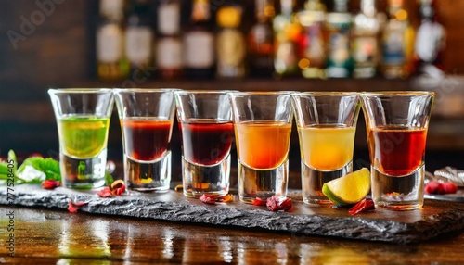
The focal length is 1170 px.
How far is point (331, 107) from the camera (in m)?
0.735
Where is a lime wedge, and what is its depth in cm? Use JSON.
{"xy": [348, 187], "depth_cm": 72.7}
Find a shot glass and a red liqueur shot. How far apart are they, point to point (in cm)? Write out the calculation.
Shot glass: at (397, 146), depth ≈ 72.3 cm
Red liqueur shot: at (206, 140), depth ≈ 77.1 cm
Gap across the image ≈ 11.9 cm
Depth gap = 77.1 − 72.3 = 4.8 cm
Distance = √(gap across the image² + depth gap²) = √(11.9² + 4.8²) = 12.8 cm
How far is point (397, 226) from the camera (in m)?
0.674
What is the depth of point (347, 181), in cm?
72.8
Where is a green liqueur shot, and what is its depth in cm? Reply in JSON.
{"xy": [83, 148], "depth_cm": 82.4}
